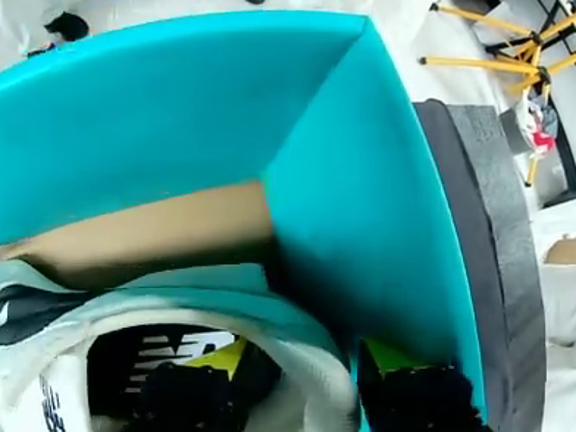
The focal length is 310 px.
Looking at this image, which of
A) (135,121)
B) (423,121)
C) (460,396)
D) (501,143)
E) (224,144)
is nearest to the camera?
(460,396)

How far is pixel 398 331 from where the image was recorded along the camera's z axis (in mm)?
96

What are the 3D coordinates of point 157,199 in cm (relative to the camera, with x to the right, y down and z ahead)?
(-7.7, -1.0, 17.1)

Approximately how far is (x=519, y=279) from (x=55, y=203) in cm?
40.8

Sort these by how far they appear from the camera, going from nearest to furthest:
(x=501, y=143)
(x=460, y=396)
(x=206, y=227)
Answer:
(x=460, y=396)
(x=206, y=227)
(x=501, y=143)

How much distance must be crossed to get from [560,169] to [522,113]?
3.604 feet

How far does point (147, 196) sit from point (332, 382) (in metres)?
0.134

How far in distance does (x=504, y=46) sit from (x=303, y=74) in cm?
231.0

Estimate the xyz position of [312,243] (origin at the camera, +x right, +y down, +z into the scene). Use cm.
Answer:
(1.1, 1.3, 14.4)

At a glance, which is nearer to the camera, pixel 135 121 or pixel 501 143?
pixel 135 121

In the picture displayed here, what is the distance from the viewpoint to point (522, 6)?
4.880ft

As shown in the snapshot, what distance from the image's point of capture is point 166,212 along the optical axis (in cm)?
17.5

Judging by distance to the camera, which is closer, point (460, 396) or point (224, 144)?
point (460, 396)

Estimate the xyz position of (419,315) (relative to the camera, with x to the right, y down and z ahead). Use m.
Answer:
(0.041, 0.031, 0.086)

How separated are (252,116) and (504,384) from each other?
362mm

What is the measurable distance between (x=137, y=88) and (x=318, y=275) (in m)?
0.111

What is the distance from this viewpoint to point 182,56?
6.7cm

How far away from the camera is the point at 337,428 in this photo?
8.5 cm

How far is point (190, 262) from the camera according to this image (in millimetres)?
175

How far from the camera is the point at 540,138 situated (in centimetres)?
107.6

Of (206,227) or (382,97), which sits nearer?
(382,97)

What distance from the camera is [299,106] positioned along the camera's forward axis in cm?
11.5

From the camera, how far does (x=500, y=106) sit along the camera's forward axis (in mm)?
1463
